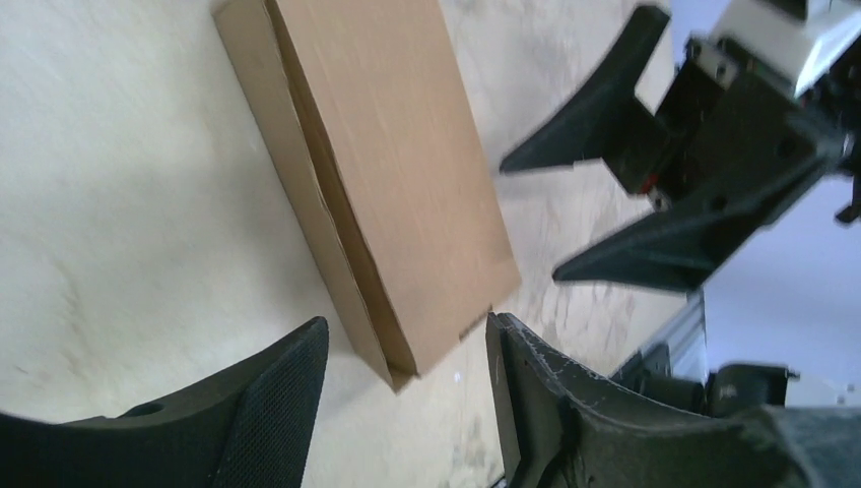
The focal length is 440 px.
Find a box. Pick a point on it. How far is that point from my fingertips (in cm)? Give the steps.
Where the fingertips would meet: at (413, 319), depth ≈ 14.8 cm
Box: at (345, 63), depth ≈ 17.5 cm
Forward = object depth − fingertip depth = 17.5 − 14.8 = 2.7 cm
Right of the fingertips ≈ -2.9 cm
Down from the fingertips ≈ -9.8 cm
Distance = √(forward² + right² + down²) = √(2.7² + (-2.9)² + (-9.8)²) = 10.6 cm
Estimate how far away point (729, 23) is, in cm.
21.7
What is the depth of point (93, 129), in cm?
15.8
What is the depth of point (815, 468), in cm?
3.1
